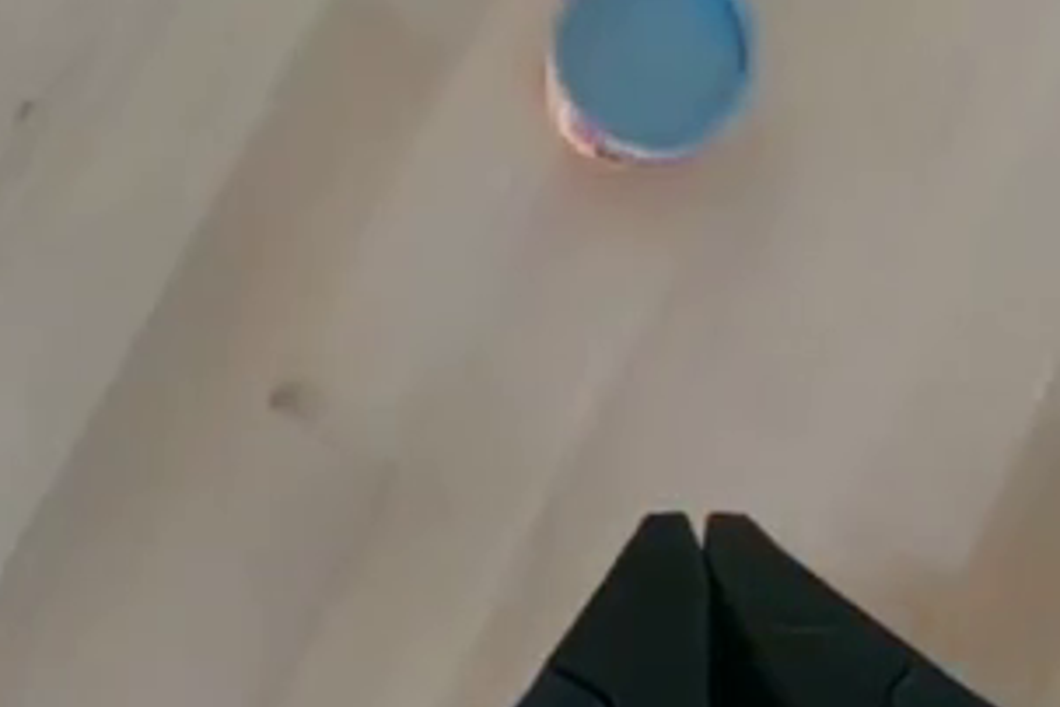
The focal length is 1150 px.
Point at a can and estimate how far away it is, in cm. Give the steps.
Location: (652, 61)
Edges: (550, 57), (750, 57)
Apparent size = 750 - 550 = 200 px
Physical size ≈ 6.3 cm
Distance from the camera = focal length · physical size / apparent size = 1150 · 6.3 / 200 = 36.2 cm
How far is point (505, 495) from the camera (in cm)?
37.6
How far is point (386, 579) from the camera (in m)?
0.370
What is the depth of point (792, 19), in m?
0.394
